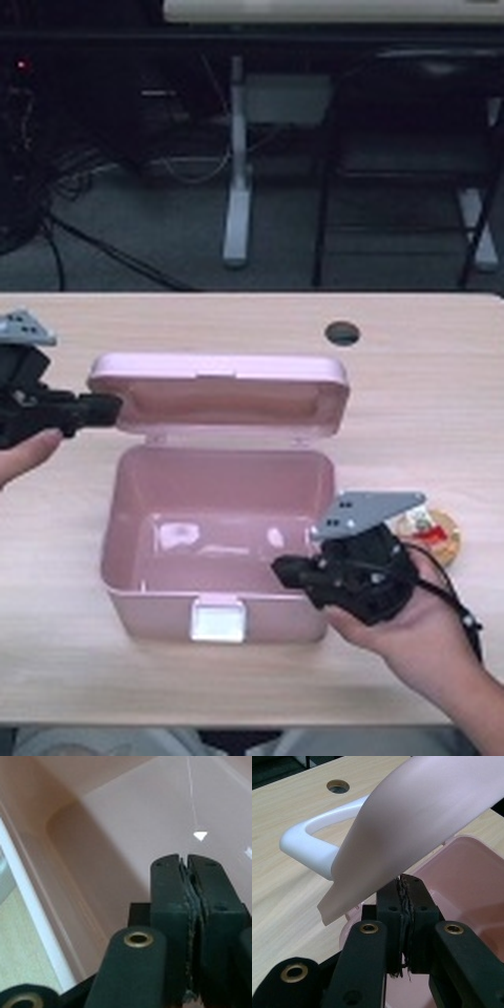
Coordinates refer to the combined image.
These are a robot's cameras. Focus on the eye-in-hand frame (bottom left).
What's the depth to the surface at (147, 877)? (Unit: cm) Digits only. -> 22.2
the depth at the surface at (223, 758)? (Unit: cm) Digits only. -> 25.5
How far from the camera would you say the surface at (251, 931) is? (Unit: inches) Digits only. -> 2.8
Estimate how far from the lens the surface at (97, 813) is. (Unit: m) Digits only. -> 0.255
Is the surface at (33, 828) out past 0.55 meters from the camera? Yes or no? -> no
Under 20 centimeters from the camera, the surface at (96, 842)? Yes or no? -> no
